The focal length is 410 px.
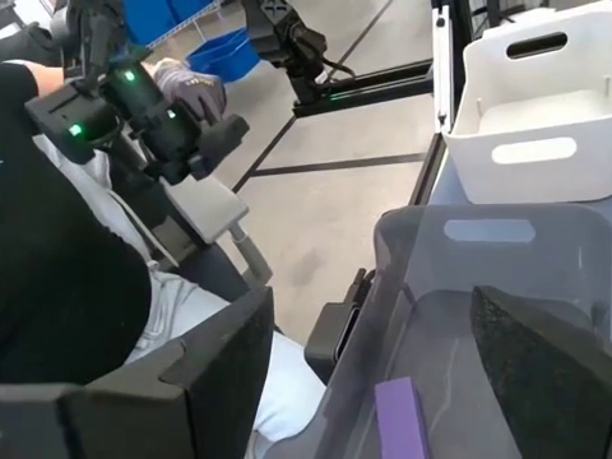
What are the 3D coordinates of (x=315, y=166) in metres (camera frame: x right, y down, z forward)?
(0.057, -0.350, 2.296)

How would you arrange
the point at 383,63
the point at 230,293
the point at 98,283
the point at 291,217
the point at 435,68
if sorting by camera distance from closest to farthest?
the point at 435,68, the point at 98,283, the point at 230,293, the point at 291,217, the point at 383,63

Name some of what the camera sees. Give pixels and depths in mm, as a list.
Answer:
- purple block (402, 411): 250 mm
- dark shirt (9, 255): 458 mm

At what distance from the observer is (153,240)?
918mm

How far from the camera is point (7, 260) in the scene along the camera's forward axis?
0.455 meters

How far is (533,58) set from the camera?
418mm

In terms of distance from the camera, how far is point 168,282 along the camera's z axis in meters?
0.680

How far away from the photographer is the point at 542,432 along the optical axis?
73 millimetres

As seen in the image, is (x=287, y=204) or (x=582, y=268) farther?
(x=287, y=204)

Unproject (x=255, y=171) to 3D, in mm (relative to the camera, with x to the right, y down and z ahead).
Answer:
(-305, -357, 2564)

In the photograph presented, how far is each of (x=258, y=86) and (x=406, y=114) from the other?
1858 millimetres

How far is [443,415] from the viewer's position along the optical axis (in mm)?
254

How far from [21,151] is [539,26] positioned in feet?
1.933

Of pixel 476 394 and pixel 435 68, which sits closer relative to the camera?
pixel 476 394

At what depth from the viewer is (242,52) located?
3350 millimetres

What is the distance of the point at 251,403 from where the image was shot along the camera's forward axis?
87mm

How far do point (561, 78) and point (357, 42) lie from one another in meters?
3.267

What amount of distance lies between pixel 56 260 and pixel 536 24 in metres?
0.594
